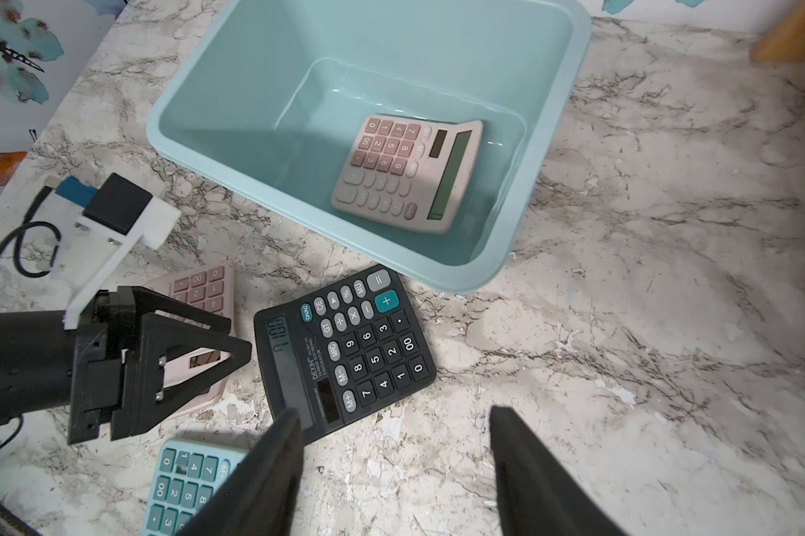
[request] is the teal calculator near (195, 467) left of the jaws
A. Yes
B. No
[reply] A
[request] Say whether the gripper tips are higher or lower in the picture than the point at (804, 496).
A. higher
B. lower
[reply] A
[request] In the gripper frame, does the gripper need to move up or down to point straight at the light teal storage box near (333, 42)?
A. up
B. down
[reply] A
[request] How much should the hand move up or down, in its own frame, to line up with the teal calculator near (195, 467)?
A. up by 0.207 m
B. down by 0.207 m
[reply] B
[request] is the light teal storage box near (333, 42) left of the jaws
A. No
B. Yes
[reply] B
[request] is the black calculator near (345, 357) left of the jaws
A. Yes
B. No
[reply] A
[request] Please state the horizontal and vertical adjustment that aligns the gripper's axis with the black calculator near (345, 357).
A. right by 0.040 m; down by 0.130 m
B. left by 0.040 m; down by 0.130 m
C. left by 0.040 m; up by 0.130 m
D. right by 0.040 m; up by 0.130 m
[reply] B
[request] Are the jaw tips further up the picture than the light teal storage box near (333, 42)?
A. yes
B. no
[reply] B
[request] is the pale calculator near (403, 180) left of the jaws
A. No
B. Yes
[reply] A
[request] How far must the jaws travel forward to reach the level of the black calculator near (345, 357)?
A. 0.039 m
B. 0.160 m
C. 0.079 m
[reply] B
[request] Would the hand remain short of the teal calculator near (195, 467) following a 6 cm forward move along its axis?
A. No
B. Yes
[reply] B
